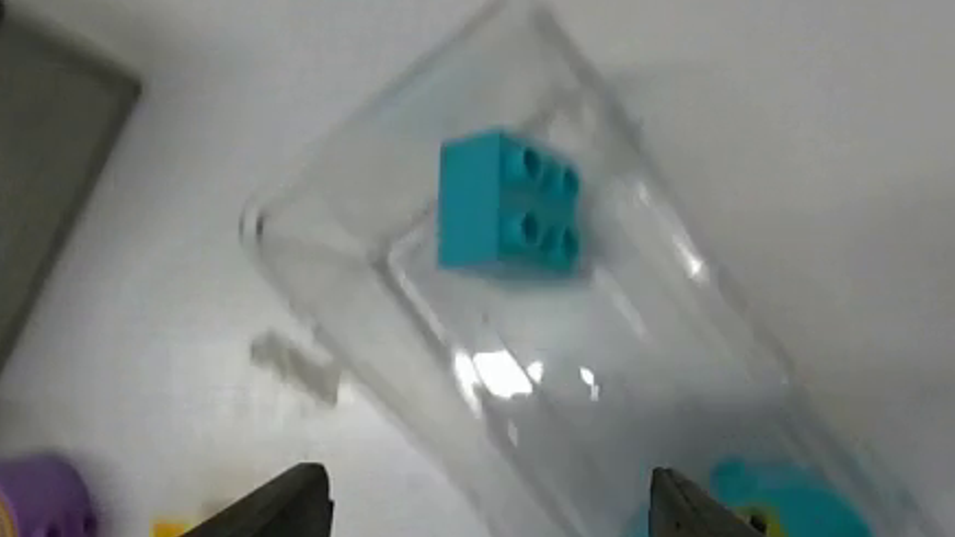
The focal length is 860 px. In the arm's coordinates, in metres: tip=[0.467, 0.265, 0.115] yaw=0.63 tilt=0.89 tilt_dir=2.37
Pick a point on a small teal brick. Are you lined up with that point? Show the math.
Small teal brick: pixel (507, 202)
Spot straight below the gripper: (568, 446)
Error right in the picture ≈ -0.009 m
Error up in the picture ≈ 0.059 m
Picture right, in the arm's axes = (cos(yaw), sin(yaw)) = (cos(0.63), sin(0.63)) = (0.808, 0.589)
Picture up, in the arm's axes = (-sin(yaw), cos(yaw)) = (-0.589, 0.808)
Move = error right × picture right + error up × picture up = -0.009 × (0.808, 0.589) + 0.059 × (-0.589, 0.808) = (-0.042, 0.042) m
Target = tip + move = (0.467, 0.265) + (-0.042, 0.042) = (0.425, 0.307) m
Length of the move = √((-0.042)² + 0.042²) = 0.059 m
Lined up (within 0.02 m)? 0.059 ≥ 0.02, so no
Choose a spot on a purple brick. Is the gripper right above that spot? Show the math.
Purple brick: pixel (1, 535)
Spot straight below the gripper: (568, 446)
Error right in the picture ≈ -0.153 m
Error up in the picture ≈ -0.026 m
Picture right, in the arm's axes = (cos(yaw), sin(yaw)) = (cos(0.63), sin(0.63)) = (0.808, 0.589)
Picture up, in the arm's axes = (-sin(yaw), cos(yaw)) = (-0.589, 0.808)
Move = error right × picture right + error up × picture up = -0.153 × (0.808, 0.589) + (-0.026) × (-0.589, 0.808) = (-0.108, -0.111) m
Target = tip + move = (0.467, 0.265) + (-0.108, -0.111) = (0.359, 0.154) m
Length of the move = √((-0.108)² + (-0.111)²) = 0.155 m
Lined up (within 0.02 m)? 0.155 ≥ 0.02, so no
